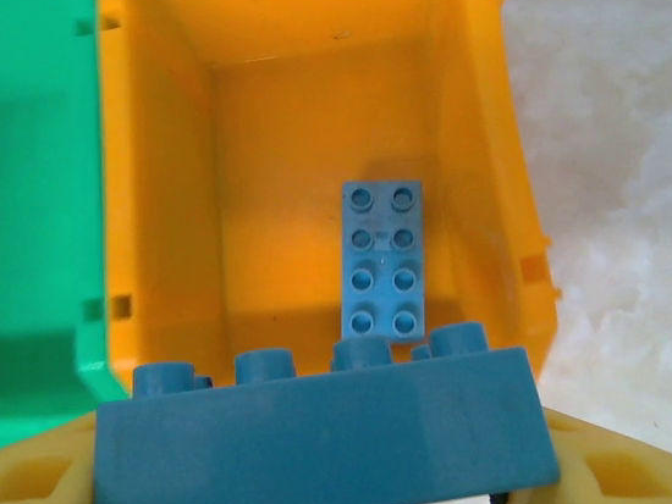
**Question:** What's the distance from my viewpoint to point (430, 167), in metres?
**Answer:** 0.209

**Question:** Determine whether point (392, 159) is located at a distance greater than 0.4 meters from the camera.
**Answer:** no

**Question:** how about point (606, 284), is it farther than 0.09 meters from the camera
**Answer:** yes

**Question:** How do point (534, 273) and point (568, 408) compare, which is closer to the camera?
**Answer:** point (534, 273)

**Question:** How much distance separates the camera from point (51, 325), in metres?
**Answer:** 0.218

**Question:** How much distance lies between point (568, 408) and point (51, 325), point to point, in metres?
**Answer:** 0.229

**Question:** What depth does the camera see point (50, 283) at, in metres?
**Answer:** 0.220

